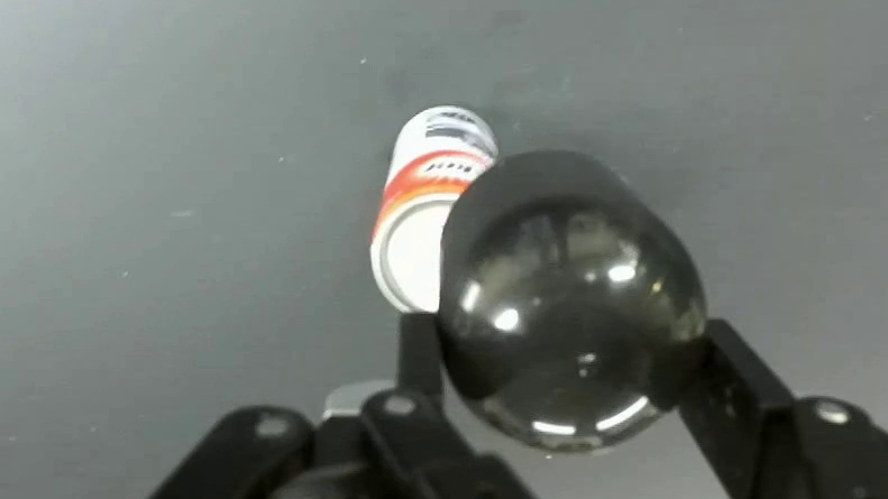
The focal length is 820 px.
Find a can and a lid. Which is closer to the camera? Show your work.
Can: pixel (436, 174), depth ≈ 30.5 cm
Lid: pixel (571, 293), depth ≈ 14.5 cm
Comparison: 14.5 < 30.5
Closer to the camera: lid
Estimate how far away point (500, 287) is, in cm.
14.9
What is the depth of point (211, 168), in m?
0.437
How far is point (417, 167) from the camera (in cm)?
32.3
